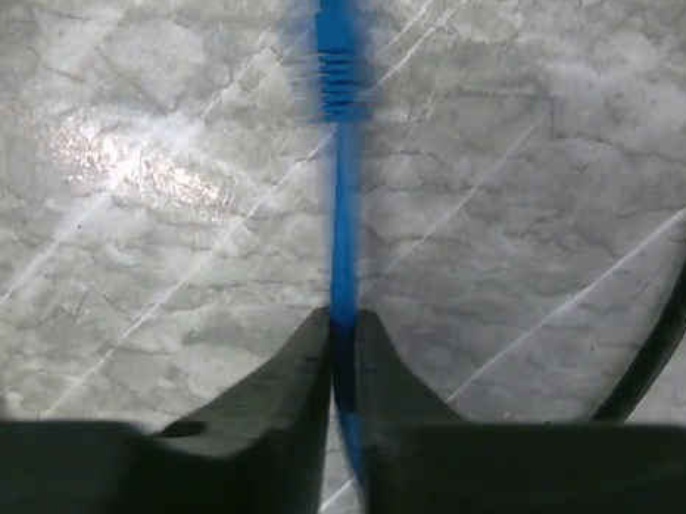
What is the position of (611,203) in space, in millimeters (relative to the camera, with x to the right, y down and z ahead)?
(66, -13, 140)

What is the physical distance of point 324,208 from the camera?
143mm

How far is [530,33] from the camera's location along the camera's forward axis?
12.8 centimetres

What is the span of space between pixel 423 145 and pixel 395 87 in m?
0.015

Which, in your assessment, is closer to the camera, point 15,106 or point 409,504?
point 409,504

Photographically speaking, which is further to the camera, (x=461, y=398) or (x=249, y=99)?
(x=461, y=398)

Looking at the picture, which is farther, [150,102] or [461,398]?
[461,398]

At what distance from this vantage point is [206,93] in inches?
5.29

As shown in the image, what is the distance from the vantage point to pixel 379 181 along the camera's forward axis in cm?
14.0

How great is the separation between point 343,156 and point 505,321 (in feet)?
0.200

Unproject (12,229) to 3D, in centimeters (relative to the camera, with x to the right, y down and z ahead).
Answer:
(-8.3, -0.7, 14.7)

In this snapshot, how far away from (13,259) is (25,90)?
4.3cm

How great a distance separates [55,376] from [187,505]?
0.446 ft

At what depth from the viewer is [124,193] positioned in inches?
5.63

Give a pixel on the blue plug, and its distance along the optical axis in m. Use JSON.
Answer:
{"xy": [336, 36], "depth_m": 0.126}

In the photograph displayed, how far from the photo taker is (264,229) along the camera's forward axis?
14.5cm

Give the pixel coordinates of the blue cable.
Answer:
[342, 234]

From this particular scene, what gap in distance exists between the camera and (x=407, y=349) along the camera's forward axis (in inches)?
6.10

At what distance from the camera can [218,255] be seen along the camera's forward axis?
5.81 inches
